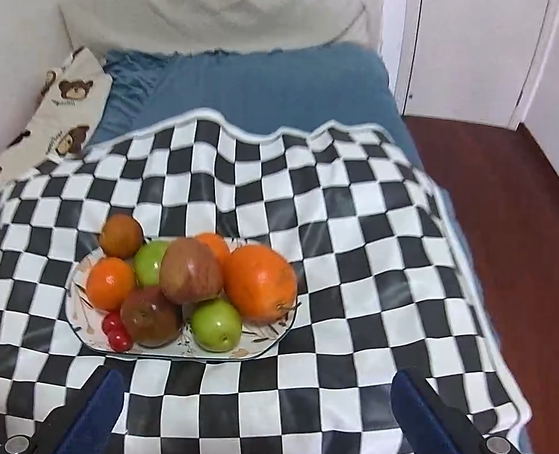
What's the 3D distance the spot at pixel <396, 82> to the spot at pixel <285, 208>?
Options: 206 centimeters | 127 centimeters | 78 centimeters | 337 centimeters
206 centimeters
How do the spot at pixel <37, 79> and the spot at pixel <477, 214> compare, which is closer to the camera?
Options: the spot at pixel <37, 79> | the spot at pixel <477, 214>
the spot at pixel <37, 79>
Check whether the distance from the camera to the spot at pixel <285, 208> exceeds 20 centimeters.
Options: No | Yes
Yes
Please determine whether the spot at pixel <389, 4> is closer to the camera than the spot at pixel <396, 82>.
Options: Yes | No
Yes
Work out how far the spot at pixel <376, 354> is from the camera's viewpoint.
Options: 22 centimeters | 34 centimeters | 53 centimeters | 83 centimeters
34 centimeters
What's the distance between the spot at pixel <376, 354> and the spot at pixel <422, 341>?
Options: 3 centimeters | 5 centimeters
5 centimeters
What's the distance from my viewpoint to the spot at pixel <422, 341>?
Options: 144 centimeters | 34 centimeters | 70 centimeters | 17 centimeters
34 centimeters
